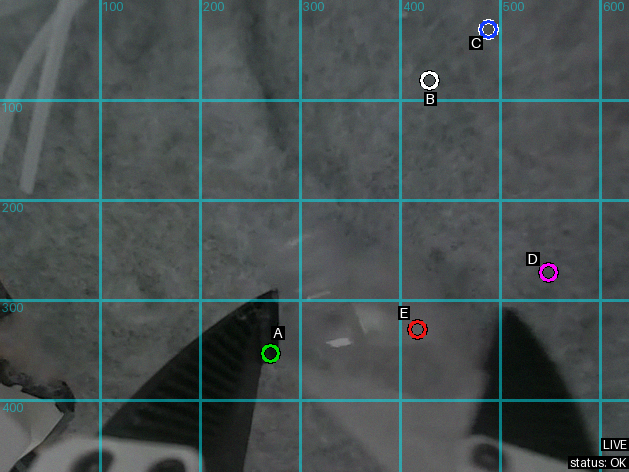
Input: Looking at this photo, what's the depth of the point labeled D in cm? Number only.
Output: 13
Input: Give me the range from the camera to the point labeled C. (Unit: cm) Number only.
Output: 10
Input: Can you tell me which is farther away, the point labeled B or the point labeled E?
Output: point labeled E
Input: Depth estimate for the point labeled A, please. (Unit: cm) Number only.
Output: 12
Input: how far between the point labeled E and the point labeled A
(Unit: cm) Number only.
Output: 5
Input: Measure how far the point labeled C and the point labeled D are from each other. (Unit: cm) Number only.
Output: 7
